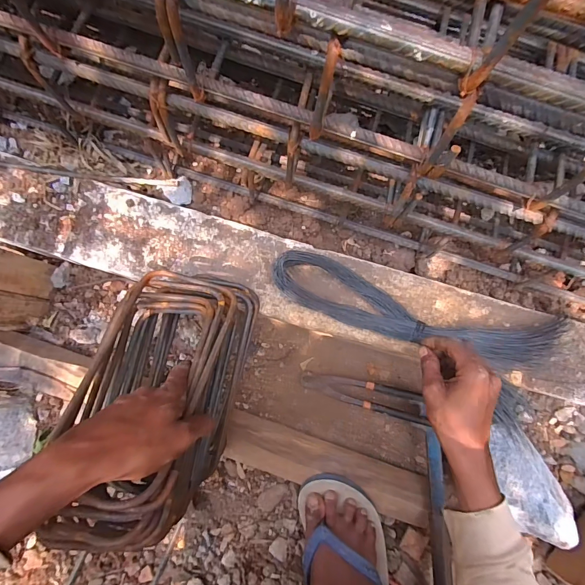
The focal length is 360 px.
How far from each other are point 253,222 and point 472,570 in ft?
1.682

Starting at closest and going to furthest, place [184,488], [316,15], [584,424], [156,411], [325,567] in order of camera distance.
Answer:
[316,15]
[156,411]
[184,488]
[325,567]
[584,424]

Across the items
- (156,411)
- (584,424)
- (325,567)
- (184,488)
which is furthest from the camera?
(584,424)

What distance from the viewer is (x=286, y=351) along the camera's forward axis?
59.2cm

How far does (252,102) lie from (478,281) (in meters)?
0.422

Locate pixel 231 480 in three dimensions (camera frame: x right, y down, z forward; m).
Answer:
(-0.094, 0.292, 0.546)

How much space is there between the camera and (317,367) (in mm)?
590

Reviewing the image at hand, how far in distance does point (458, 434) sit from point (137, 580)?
19.81 inches

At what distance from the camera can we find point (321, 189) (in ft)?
1.447

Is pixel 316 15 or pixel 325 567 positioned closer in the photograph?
pixel 316 15

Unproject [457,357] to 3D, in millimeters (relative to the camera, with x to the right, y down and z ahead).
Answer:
(187, 74, 394)

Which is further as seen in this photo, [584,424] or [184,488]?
[584,424]

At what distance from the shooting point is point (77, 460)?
0.830ft

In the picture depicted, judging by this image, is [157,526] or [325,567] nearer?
[157,526]

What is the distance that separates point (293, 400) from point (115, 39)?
72.6 cm

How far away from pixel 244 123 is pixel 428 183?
198mm

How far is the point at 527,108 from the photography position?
0.808 ft

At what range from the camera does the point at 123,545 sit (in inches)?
11.43

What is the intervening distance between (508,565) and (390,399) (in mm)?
274

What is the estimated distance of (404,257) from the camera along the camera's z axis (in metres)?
0.579

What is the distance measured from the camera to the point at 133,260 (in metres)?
0.554

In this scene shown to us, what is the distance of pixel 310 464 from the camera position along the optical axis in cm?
51.6

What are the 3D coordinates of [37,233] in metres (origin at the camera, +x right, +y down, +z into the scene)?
(-0.395, -0.090, 0.571)
